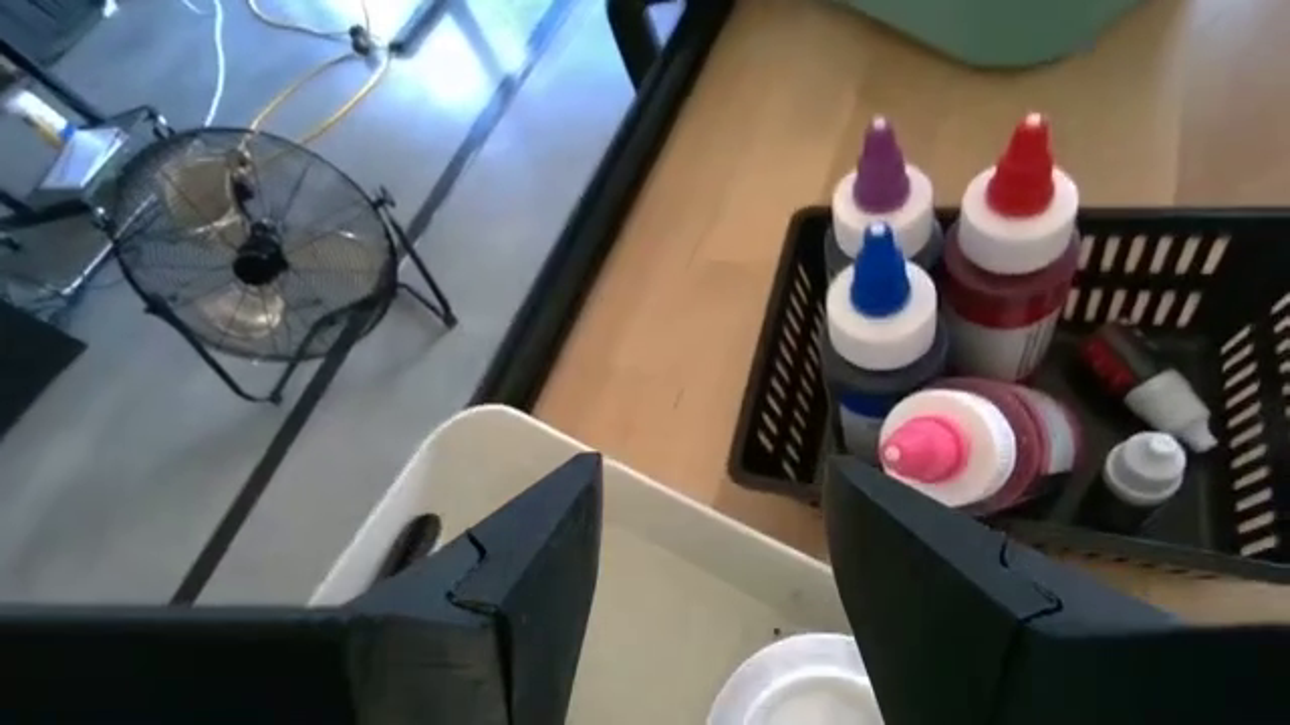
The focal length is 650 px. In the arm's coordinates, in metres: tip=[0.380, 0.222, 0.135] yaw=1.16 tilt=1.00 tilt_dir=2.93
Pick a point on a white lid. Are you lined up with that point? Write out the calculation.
White lid: at (801, 687)
Spot straight below the gripper: (811, 655)
Offset right in the picture ≈ 0.008 m
Offset up in the picture ≈ -0.028 m
Picture right, in the arm's axes = (cos(yaw), sin(yaw)) = (cos(1.16), sin(1.16)) = (0.399, 0.917)
Picture up, in the arm's axes = (-sin(yaw), cos(yaw)) = (-0.917, 0.399)
Move = offset right * picture right + offset up * picture up = 0.008 * (0.399, 0.917) + (-0.028) * (-0.917, 0.399) = (0.029, -0.004) m
Goal = tip + move = (0.380, 0.222) + (0.029, -0.004) = (0.409, 0.218) m
Distance to move = sqrt(0.029^2 + (-0.004)^2) = 0.029 m
Lined up (within 0.02 m)? 0.029 >= 0.02, so no
